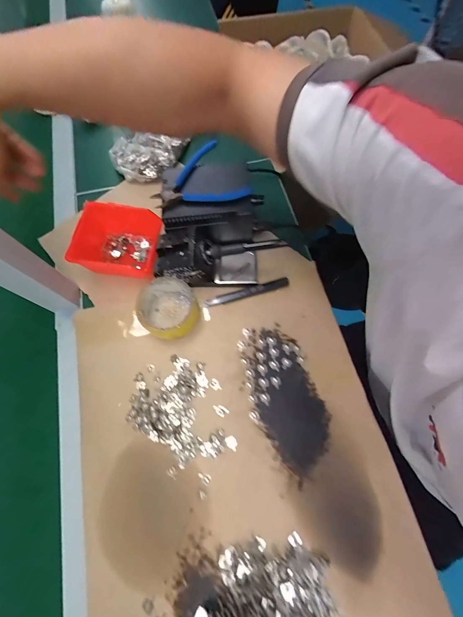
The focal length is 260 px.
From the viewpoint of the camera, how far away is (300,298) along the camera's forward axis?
0.436 meters

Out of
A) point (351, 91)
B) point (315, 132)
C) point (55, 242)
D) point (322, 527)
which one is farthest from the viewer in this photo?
point (55, 242)

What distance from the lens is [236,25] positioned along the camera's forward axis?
38.09 inches

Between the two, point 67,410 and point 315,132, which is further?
point 67,410

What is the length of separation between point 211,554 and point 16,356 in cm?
58.2

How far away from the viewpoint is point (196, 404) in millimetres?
381

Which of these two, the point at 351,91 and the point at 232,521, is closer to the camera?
the point at 351,91

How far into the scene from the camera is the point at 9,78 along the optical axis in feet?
0.764

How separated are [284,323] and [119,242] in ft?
1.047

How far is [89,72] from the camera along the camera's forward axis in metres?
0.253

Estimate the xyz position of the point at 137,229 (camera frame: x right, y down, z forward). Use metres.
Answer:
(-0.170, -0.143, 0.477)

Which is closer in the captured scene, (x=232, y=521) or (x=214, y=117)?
(x=214, y=117)

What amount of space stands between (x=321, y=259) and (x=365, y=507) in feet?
1.148

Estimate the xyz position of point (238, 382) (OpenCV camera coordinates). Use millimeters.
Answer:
(10, 111, 396)

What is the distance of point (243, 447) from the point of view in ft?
1.193

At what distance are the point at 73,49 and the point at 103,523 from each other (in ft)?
1.694

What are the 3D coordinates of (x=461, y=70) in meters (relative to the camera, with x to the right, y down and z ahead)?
(0.151, -0.155, 0.173)

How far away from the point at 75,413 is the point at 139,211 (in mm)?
328

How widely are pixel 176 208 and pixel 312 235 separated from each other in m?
0.215

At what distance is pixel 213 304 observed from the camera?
0.434 meters

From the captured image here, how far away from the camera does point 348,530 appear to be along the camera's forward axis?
0.330 m

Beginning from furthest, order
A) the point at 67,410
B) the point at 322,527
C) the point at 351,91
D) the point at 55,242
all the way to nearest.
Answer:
the point at 55,242, the point at 67,410, the point at 322,527, the point at 351,91

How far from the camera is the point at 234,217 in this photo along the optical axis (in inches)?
15.89
